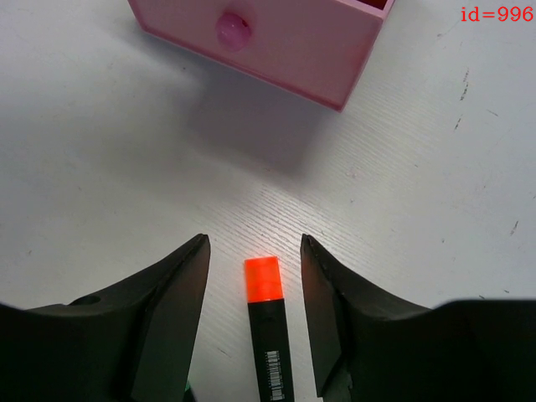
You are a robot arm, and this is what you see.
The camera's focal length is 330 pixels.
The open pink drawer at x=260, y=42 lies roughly 115 mm from the fingertips.
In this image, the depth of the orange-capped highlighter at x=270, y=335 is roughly 234 mm.
